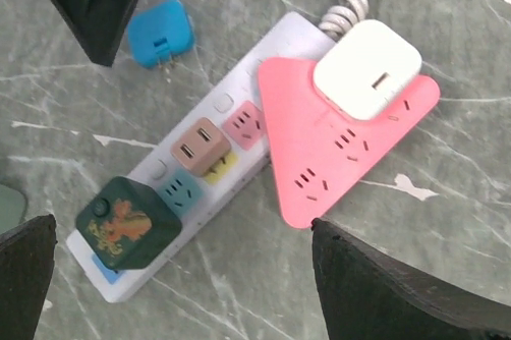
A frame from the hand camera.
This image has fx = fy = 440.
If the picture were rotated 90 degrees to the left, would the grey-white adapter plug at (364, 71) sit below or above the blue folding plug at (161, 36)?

above

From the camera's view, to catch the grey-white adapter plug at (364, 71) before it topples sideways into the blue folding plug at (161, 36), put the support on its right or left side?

left

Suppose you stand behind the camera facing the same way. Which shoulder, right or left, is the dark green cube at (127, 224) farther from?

right

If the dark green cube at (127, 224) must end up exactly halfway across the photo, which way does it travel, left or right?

right

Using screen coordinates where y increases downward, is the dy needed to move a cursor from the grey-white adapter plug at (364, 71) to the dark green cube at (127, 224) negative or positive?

positive

